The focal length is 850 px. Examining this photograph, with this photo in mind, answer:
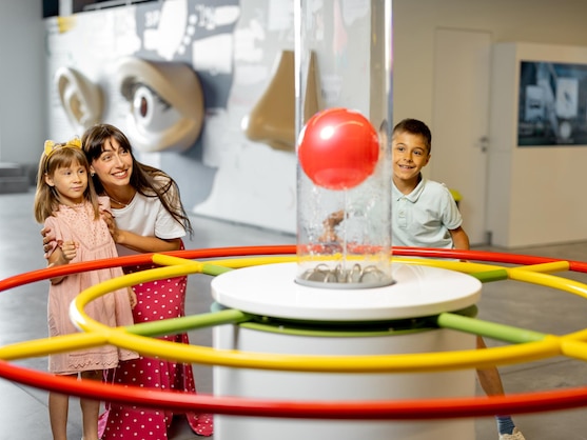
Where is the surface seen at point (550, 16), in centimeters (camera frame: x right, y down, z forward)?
(248, -197, 821)

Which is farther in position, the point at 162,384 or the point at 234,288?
the point at 162,384

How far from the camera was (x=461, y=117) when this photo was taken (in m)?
7.73

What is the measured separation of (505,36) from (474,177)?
1343 millimetres

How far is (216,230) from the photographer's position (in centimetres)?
843

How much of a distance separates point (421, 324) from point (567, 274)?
4942mm

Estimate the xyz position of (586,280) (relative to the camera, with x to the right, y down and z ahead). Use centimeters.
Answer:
(213, 44, 618)

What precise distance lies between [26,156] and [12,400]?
386 inches

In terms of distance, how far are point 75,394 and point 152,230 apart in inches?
72.5

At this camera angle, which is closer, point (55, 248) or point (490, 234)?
point (55, 248)

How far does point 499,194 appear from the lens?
25.8 feet

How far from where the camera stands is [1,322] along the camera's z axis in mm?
4868

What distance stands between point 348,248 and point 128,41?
9.06m

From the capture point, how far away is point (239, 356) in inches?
56.7

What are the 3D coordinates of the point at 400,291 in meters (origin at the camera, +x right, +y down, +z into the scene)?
(0.24, 0.16, 1.88)

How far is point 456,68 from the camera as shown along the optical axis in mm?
7636

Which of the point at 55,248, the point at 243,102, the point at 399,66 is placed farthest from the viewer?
the point at 243,102

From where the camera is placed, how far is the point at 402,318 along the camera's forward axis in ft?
5.69

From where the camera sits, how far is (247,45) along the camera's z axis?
27.7 feet

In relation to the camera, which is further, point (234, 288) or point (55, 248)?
point (55, 248)

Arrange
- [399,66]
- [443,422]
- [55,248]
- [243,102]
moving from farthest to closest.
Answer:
1. [243,102]
2. [399,66]
3. [55,248]
4. [443,422]

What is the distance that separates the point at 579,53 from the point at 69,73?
6550mm

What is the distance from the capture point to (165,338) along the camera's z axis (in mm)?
3332
